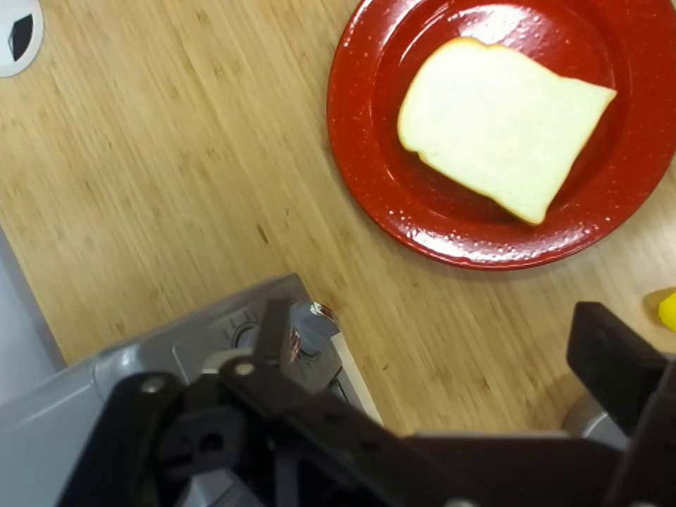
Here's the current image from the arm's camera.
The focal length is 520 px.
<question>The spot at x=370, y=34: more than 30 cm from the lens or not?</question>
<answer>Yes</answer>
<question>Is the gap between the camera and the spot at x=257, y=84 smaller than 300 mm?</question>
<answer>No</answer>
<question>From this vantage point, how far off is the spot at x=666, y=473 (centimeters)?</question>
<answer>It's 7.6 cm away.</answer>
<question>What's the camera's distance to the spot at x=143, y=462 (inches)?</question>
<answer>It's about 3.3 in away.</answer>
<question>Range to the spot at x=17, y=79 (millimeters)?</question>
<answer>The camera is 498 mm from the spot at x=17, y=79.</answer>
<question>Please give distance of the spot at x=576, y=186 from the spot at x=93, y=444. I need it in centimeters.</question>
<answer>roughly 38.9 cm</answer>
